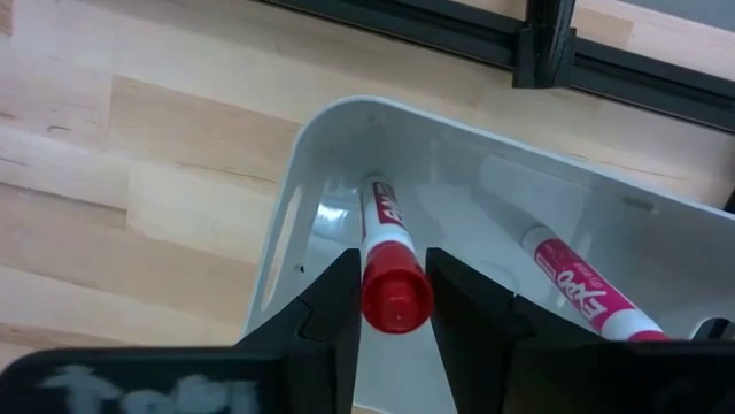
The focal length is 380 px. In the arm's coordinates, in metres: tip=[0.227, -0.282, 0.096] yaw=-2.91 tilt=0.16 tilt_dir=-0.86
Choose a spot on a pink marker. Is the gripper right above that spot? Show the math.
Pink marker: at (621, 322)
Where the gripper would land: (401, 267)
Gap right in the picture ≈ 0.075 m
Gap up in the picture ≈ -0.024 m
Picture right, in the arm's axes = (cos(yaw), sin(yaw)) = (cos(-2.91), sin(-2.91)) = (-0.973, -0.230)
Picture up, in the arm's axes = (-sin(yaw), cos(yaw)) = (0.230, -0.973)
Move = gap right × picture right + gap up × picture up = 0.075 × (-0.973, -0.230) + (-0.024) × (0.230, -0.973) = (-0.078, 0.006) m
Goal = tip + move = (0.227, -0.282) + (-0.078, 0.006) = (0.149, -0.276) m
Length of the move = √((-0.078)² + 0.006²) = 0.078 m
Lined up (within 0.02 m)? 0.078 ≥ 0.02, so no
